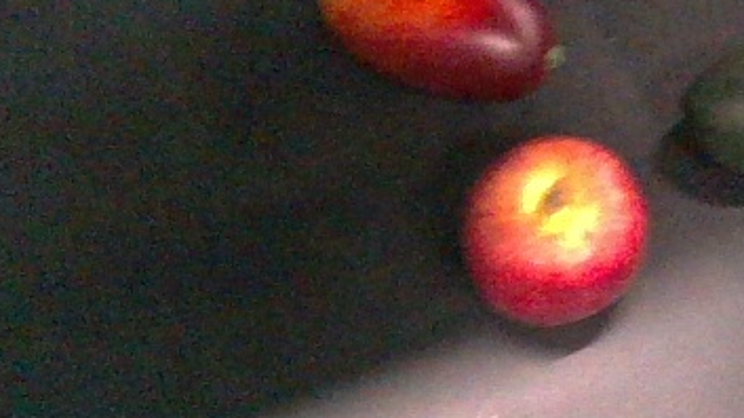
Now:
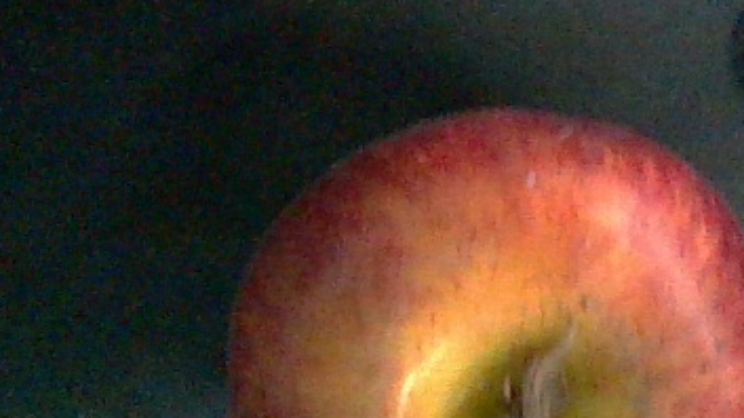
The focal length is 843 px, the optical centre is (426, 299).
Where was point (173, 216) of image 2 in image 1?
[430, 195]
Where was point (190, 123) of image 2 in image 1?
[440, 163]
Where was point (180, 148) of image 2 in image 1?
[435, 172]
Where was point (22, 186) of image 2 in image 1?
[374, 180]
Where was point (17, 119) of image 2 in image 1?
[376, 157]
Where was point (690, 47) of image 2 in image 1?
[636, 151]
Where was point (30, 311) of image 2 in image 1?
[372, 224]
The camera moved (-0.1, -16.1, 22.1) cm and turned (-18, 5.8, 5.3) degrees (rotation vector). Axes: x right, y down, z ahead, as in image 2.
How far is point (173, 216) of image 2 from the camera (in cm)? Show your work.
Same point in image 1: (430, 195)
Lens distortion: small
Corrected for the turn = (430, 195) rotated by (18, -5.8, -5.3) degrees = (316, -92)
Shift in y = -92 - 216 = -308 px
Pixels from centre = -92 - 299 = -391 px
Depth = (focal length * move down - pixels from centre * move ahead) / shift = (843 * (-16.1) - (-391) * 22.1) / (-308) = (-13572.3 - (-8641.1)) / (-308) = -4931.2 / (-308) = 16.0 cm
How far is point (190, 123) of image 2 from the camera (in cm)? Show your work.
Same point in image 1: (440, 163)
Lens distortion: small
Corrected for the turn = (440, 163) rotated by (18, -5.8, -5.3) degrees = (323, -131)
Shift in y = -131 - 123 = -254 px
Pixels from centre = -131 - 299 = -430 px
Depth = (focal length * move down - pixels from centre * move ahead) / shift = (843 * (-16.1) - (-430) * 22.1) / (-254) = (-13572.3 - (-9503)) / (-254) = -4069.3 / (-254) = 16.0 cm
